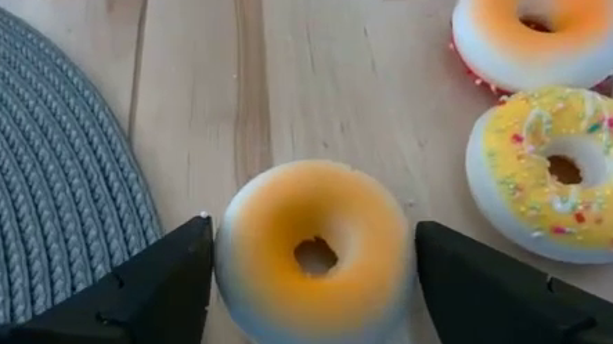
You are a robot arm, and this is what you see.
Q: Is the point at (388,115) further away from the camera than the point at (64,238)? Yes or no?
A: Yes.
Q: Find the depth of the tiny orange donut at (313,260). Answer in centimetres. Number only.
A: 11.1
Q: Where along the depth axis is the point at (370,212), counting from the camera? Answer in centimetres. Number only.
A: 10.6
